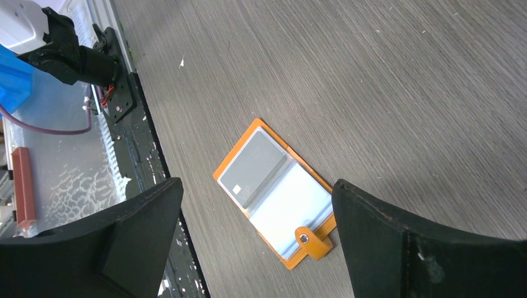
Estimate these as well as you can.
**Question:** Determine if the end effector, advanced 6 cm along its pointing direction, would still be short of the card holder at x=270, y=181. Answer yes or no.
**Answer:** Yes.

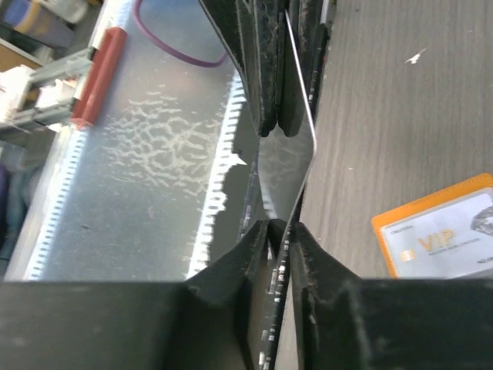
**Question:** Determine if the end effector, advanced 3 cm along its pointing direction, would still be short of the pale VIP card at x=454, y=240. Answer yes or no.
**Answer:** Yes.

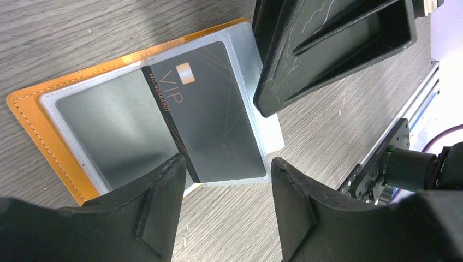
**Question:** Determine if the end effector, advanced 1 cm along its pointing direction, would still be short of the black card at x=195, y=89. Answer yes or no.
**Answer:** Yes.

